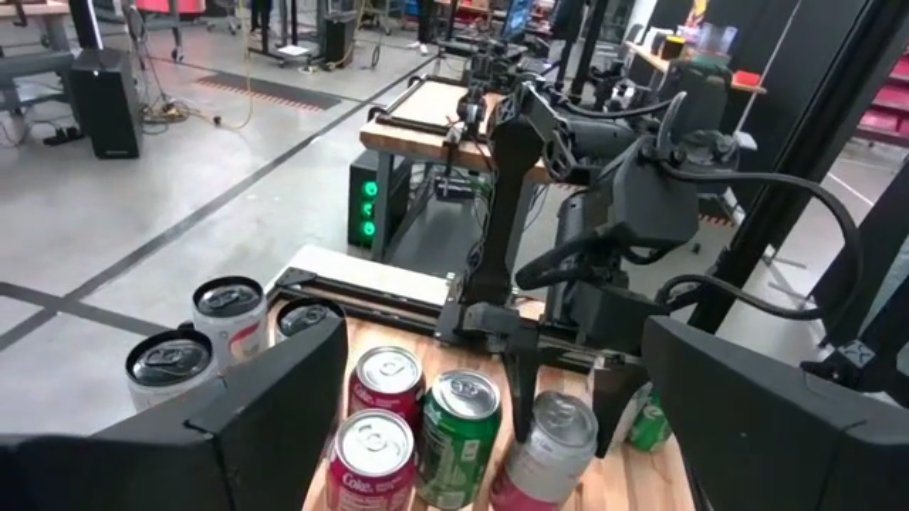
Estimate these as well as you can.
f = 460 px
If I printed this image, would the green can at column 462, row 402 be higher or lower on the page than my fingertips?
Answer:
Lower
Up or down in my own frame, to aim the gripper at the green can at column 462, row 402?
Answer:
down
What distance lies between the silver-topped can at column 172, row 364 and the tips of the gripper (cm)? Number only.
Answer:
29.1
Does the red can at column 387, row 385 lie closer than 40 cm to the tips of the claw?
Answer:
Yes
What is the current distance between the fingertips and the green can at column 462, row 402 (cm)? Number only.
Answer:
26.8
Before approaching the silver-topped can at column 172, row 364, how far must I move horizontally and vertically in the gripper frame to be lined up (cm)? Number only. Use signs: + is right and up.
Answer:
[-20.5, -11.8]
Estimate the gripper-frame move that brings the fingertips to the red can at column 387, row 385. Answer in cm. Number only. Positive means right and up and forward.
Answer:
[-6.7, -16.5, 21.4]
